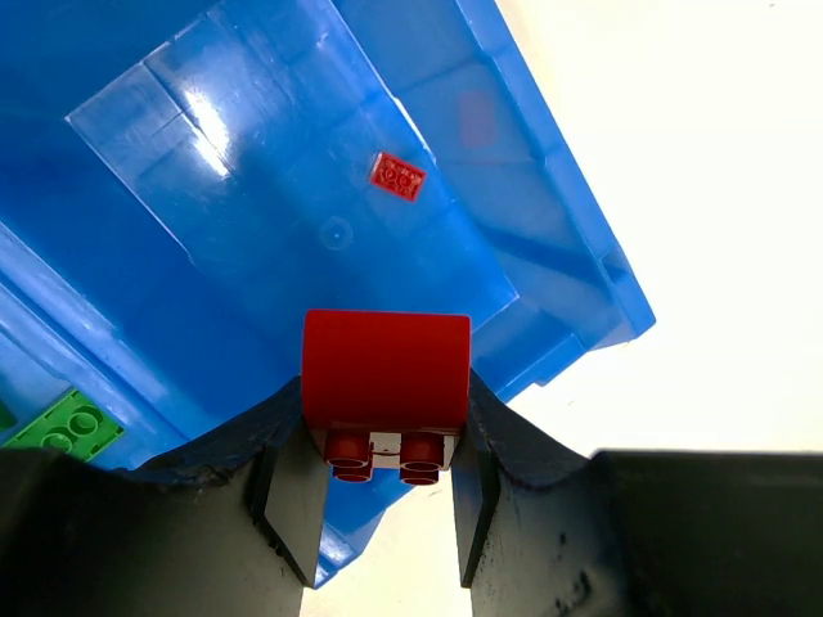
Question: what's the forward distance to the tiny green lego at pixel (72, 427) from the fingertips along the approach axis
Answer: 1.0 inches

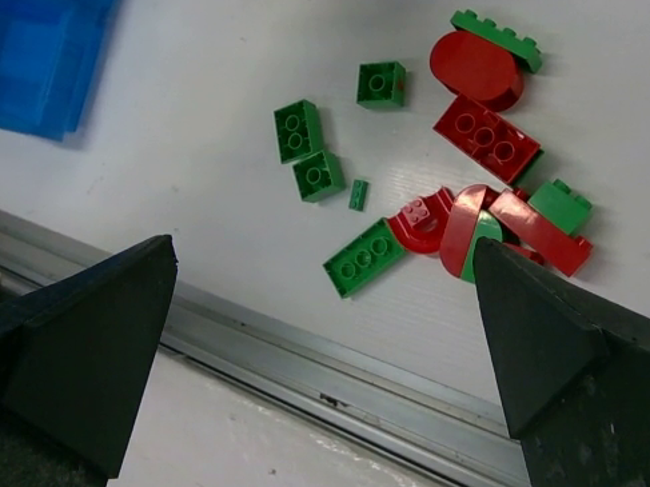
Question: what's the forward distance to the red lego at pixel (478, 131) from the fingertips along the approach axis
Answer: 6.2 inches

